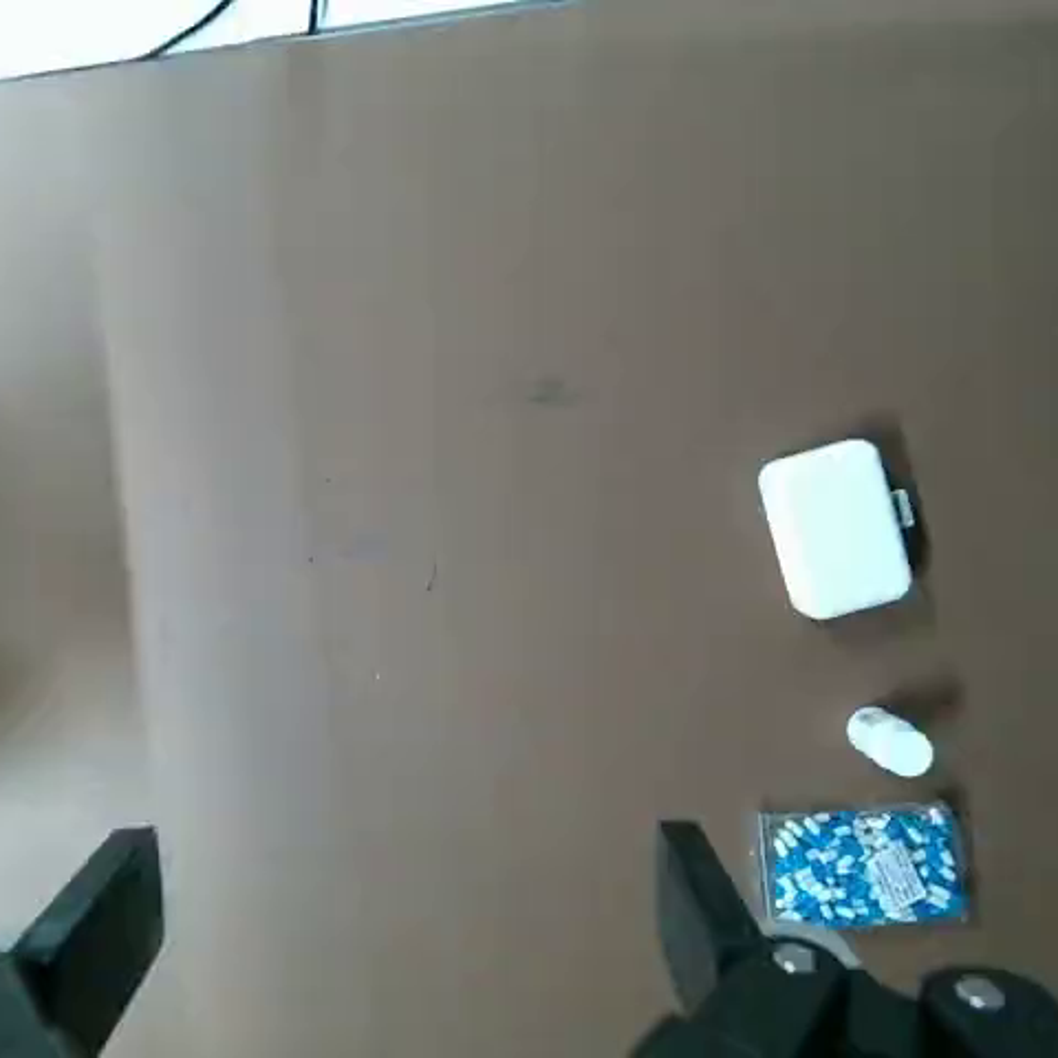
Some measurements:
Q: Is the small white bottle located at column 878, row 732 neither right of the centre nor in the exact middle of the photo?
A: no
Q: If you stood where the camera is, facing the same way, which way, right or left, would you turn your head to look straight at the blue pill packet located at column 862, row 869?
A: right
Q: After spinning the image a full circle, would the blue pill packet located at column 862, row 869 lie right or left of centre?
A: right
